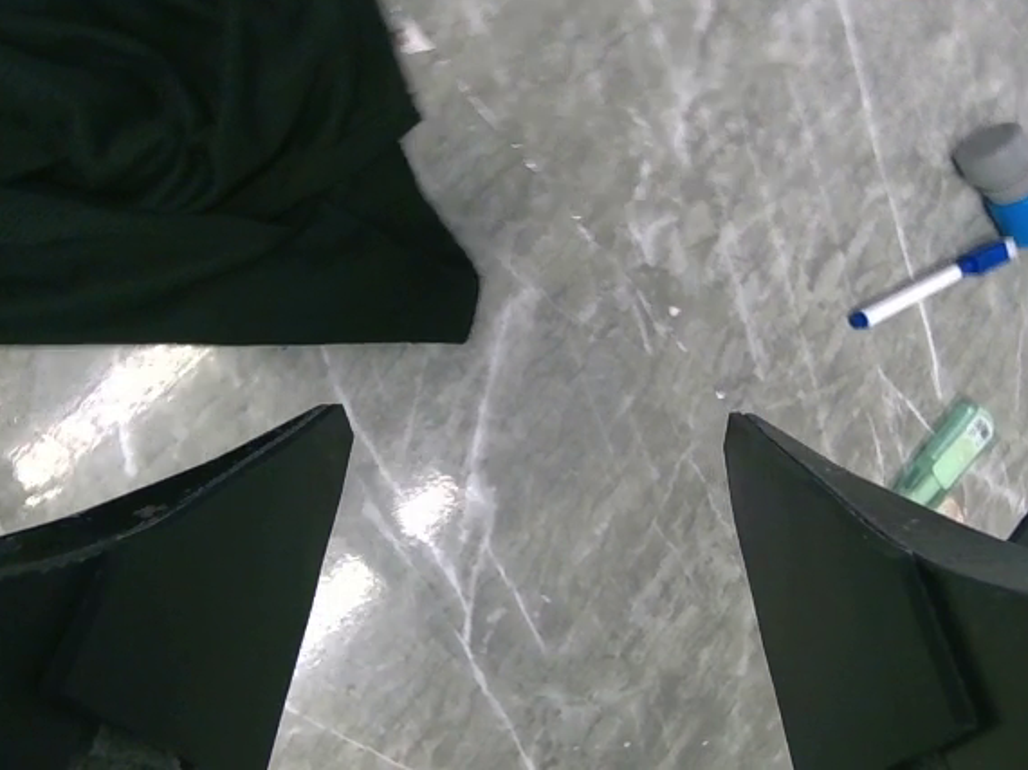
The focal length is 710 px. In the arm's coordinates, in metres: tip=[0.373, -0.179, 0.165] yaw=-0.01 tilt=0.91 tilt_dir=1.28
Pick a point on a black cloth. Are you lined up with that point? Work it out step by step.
Black cloth: pixel (202, 110)
Spot straight below the gripper: (430, 375)
Gap right in the image ~ -0.080 m
Gap up in the image ~ 0.088 m
Image right, in the arm's axes = (cos(yaw), sin(yaw)) = (cos(-0.01), sin(-0.01)) = (1.000, -0.010)
Image up, in the arm's axes = (-sin(yaw), cos(yaw)) = (0.010, 1.000)
Move = gap right * image right + gap up * image up = -0.080 * (1.000, -0.010) + 0.088 * (0.010, 1.000) = (-0.079, 0.089) m
Goal = tip + move = (0.373, -0.179) + (-0.079, 0.089) = (0.294, -0.090) m
Length of the move = sqrt((-0.079)**2 + 0.089**2) = 0.119 m
Lined up (within 0.02 m)? 0.119 >= 0.02, so no
